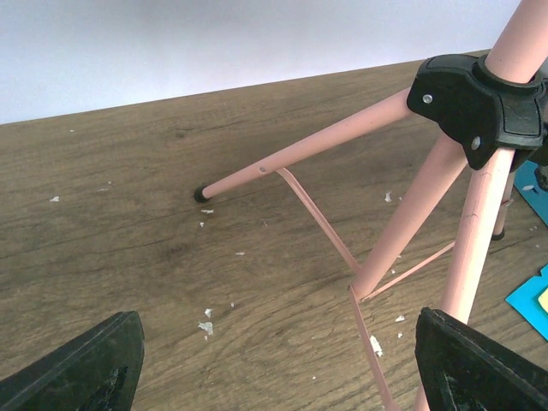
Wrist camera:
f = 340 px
If you ran np.flipud on the photo, which side would the pink leg at (x=443, y=164) appear on, right or left? right
The stand leg at (x=488, y=183) would fall on which page of a book spread, right or left, if the image is printed mirrored? left
To close up the packing gap between the gripper and the stand leg at (x=488, y=183), which direction should the stand leg at (x=488, y=183) be pushed, as seen from the camera, left or right? left
